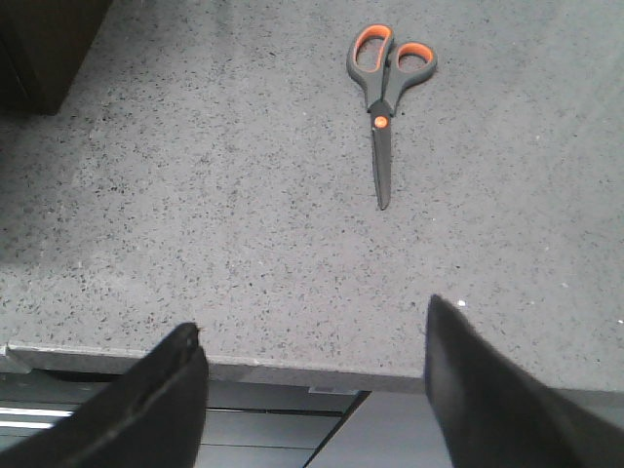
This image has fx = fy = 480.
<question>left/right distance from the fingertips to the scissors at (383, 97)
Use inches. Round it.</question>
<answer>Right 2 inches.</answer>
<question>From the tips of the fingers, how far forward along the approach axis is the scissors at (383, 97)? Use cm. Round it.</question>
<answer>Approx. 31 centimetres.</answer>
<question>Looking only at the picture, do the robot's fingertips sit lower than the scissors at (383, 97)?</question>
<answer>Yes.</answer>
